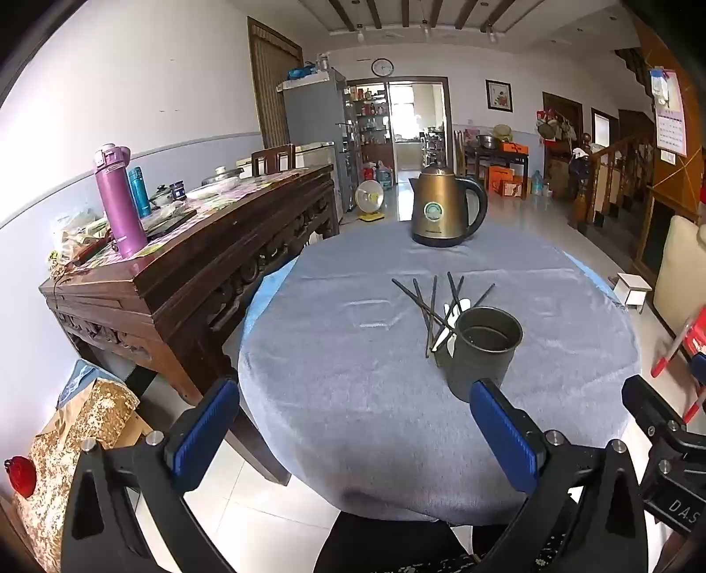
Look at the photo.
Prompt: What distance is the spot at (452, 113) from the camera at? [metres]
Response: 3.506 m

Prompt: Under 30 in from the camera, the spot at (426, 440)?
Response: yes

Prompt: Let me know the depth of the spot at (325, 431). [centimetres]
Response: 30.2 cm

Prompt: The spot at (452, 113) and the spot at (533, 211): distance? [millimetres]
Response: 2213 mm

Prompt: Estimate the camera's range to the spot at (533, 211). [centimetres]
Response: 285.7 cm

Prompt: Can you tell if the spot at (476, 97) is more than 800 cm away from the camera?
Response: no

